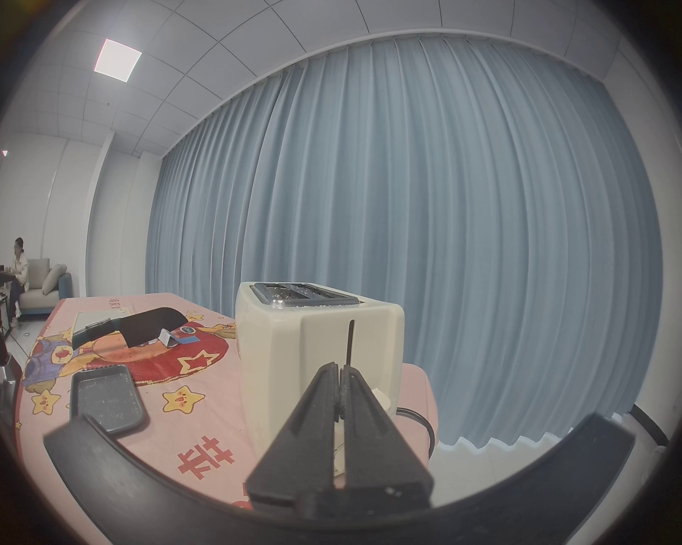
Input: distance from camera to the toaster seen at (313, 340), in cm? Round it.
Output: 11 centimetres
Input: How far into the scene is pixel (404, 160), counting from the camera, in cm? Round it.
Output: 82 centimetres
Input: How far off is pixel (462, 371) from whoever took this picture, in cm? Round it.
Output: 72 centimetres
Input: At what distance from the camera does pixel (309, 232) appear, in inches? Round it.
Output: 40 inches
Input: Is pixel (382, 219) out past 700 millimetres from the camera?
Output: yes
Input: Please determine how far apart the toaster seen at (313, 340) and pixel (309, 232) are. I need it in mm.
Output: 955 millimetres
